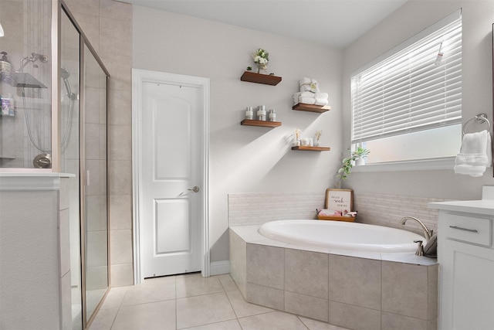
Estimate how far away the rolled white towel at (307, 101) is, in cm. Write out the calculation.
Edge pixels: (298, 99), (315, 101)
True span ≈ 19.3 cm
Span in the image = √((315 - 298)² + (101 - 99)²) = 17 px
Focal length ≈ 220 px
Distance from the camera = focal length · true span / span in the image = 220 · 19.3 / 17 = 249.8 cm
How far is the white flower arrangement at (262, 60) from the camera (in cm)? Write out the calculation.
Edge pixels: (259, 48), (259, 72)
True span ≈ 27.0 cm
Span in the image = 72 - 48 = 24 px
Distance from the camera = focal length · true span / span in the image = 220 · 27.0 / 24 = 247.5 cm
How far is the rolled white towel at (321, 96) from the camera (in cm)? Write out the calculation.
Edge pixels: (314, 94), (328, 96)
True span ≈ 15.9 cm
Span in the image = √((328 - 314)² + (96 - 94)²) = 14 px
Distance from the camera = focal length · true span / span in the image = 220 · 15.9 / 14 = 249.9 cm
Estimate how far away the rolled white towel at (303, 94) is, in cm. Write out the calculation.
Edge pixels: (294, 94), (314, 95)
True span ≈ 23.8 cm
Span in the image = √((314 - 294)² + (95 - 94)²) = 20 px
Distance from the camera = focal length · true span / span in the image = 220 · 23.8 / 20 = 261.8 cm
